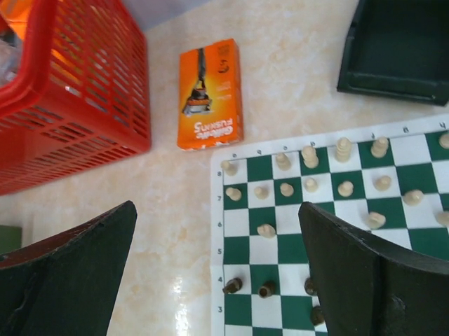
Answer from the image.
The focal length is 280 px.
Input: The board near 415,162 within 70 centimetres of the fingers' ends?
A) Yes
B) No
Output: A)
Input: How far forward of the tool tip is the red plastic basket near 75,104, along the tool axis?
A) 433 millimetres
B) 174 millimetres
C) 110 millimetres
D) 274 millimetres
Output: B)
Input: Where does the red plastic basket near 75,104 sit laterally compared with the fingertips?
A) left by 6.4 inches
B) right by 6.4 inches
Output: A)
